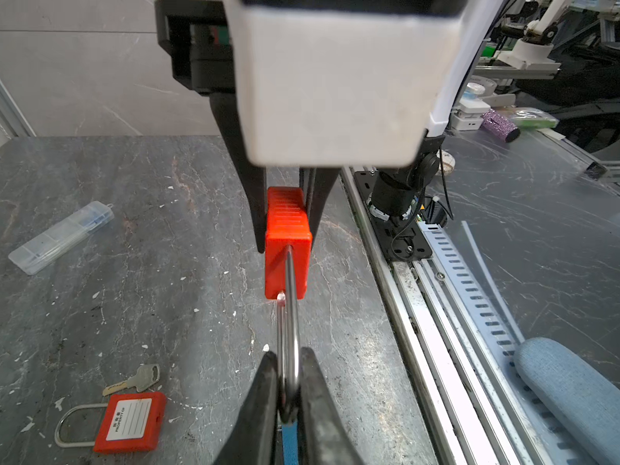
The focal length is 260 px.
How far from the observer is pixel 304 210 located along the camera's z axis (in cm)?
13.0

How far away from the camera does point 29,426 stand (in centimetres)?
22.4

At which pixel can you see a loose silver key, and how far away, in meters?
[136, 380], 0.256 meters

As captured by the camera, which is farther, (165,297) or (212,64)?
(165,297)

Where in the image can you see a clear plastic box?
(61, 237)

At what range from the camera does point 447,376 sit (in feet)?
0.983

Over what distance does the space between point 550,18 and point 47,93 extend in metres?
1.504

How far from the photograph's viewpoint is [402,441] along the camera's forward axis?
0.257 meters

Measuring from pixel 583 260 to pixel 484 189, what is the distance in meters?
0.168

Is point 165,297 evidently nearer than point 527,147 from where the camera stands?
Yes

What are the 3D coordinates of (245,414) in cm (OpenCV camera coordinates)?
(-1.7, 4.3, 6.7)

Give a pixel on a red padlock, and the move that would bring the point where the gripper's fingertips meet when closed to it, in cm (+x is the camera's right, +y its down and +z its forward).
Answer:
(286, 241), offset (-0.1, -4.3, 1.5)

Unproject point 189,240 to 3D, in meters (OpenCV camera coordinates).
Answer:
(-0.184, 0.011, 0.381)

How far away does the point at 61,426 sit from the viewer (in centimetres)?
22.8

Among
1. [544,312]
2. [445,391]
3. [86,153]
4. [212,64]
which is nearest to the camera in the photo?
[212,64]

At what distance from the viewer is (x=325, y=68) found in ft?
0.116

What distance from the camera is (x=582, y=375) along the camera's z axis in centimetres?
27.8

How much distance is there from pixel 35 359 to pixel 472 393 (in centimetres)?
46.1

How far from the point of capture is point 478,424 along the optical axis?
0.275 m

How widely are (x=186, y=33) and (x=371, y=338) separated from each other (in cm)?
31.3
